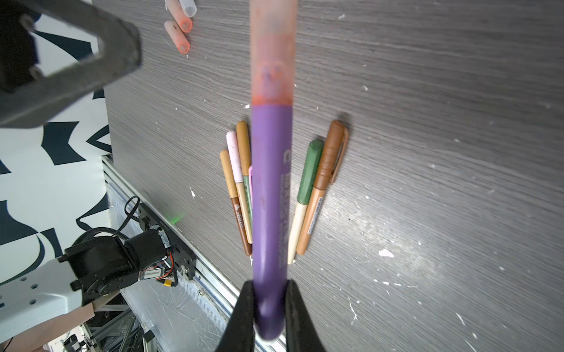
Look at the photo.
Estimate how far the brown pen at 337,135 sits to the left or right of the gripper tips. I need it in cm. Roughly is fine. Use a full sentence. The lateral move that lines the hand up with the brown pen at 337,135 is 5 centimeters right.
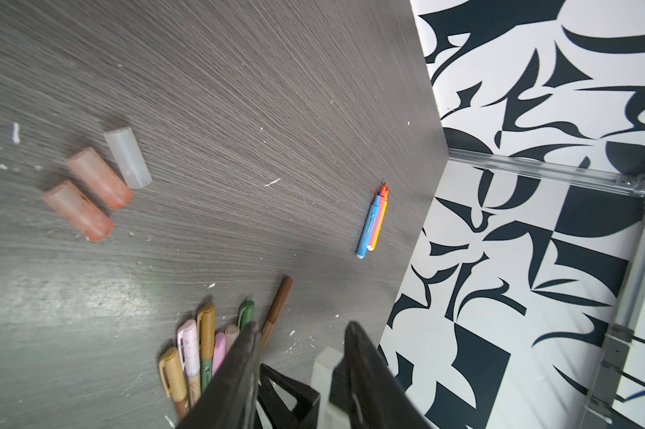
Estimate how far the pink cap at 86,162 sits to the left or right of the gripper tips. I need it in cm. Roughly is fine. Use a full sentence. The lateral move that lines the hand up with the pink cap at 86,162 is 12 centimeters left.
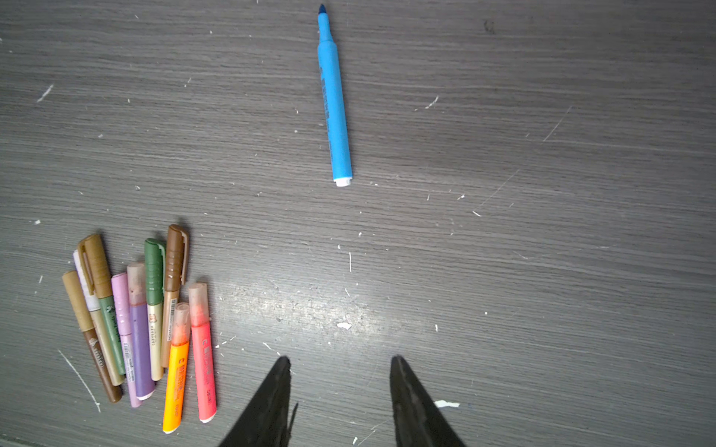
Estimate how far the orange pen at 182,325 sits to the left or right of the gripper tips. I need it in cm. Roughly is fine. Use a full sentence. The lateral move that lines the hand up with the orange pen at 182,325 is 16 centimeters left.
